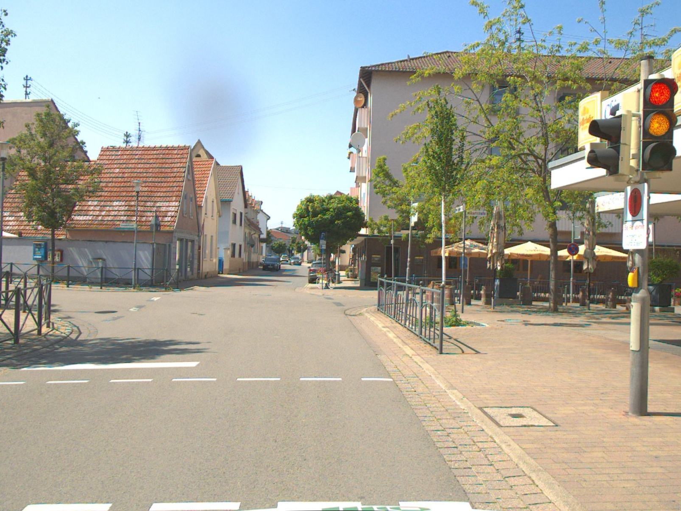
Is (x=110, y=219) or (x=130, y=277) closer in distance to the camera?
(x=130, y=277)

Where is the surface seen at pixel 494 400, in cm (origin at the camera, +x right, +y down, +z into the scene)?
(159, 143, 712)

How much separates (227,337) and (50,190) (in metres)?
22.6

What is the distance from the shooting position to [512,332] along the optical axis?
44.2ft

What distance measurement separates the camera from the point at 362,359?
9974 mm

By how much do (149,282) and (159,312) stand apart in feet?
46.1

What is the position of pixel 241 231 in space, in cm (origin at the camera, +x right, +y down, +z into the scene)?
(-922, -211, 6371)

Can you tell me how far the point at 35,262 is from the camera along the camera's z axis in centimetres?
3450

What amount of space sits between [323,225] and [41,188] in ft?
46.3

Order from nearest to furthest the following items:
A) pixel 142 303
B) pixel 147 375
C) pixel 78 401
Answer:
pixel 78 401, pixel 147 375, pixel 142 303

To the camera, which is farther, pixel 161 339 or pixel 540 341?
pixel 161 339

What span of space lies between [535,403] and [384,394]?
157 centimetres

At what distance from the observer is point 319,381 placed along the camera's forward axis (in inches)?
319

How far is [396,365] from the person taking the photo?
9.47m

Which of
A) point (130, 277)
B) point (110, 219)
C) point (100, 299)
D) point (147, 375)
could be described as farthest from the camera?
point (110, 219)

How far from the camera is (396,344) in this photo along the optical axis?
12235mm

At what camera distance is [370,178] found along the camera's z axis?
4050 centimetres

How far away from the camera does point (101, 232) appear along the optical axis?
38.3 m

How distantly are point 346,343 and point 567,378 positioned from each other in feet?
15.8

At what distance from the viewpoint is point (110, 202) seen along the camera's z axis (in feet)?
129

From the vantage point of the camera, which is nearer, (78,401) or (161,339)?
(78,401)

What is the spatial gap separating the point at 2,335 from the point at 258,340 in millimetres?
5004

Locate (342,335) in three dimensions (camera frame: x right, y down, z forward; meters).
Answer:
(0.04, 1.51, 13.60)
